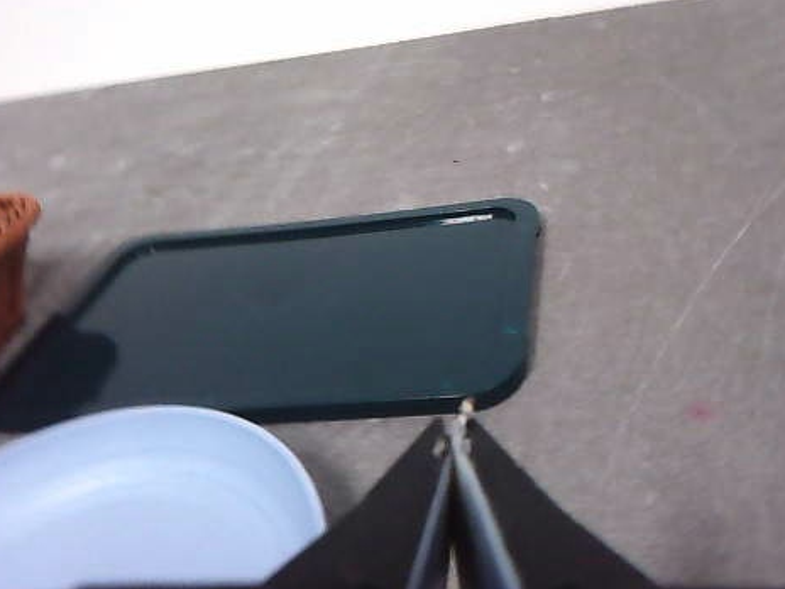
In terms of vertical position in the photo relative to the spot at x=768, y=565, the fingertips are further up.
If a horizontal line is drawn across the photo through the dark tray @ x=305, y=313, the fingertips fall below it.
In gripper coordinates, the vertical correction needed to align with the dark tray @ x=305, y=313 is 8 centimetres down.
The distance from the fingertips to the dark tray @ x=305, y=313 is 27 centimetres.
